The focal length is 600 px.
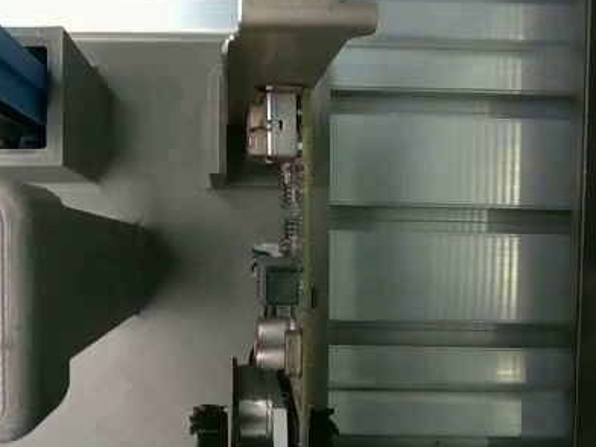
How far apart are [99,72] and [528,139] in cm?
14.9

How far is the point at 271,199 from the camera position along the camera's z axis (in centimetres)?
20.5

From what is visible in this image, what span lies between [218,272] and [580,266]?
11.7cm

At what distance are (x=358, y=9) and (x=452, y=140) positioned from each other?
5.46 inches

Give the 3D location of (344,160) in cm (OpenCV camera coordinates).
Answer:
(1.5, -2.2, 21.2)

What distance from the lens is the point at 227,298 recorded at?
202 millimetres

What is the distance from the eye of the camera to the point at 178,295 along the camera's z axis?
0.20 metres

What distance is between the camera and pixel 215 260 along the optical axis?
202mm

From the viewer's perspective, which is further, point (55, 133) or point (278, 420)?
point (55, 133)

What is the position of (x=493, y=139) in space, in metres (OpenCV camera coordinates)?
(0.067, -0.029, 0.217)

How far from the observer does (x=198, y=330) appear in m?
0.20

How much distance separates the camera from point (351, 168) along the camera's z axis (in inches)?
8.36

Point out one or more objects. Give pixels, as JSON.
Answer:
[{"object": "gpu", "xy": [301, 186]}]

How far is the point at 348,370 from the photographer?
0.695ft

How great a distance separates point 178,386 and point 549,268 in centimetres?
13.5

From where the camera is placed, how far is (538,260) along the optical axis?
21.7cm

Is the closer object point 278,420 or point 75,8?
point 278,420

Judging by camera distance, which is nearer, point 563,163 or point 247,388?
point 247,388
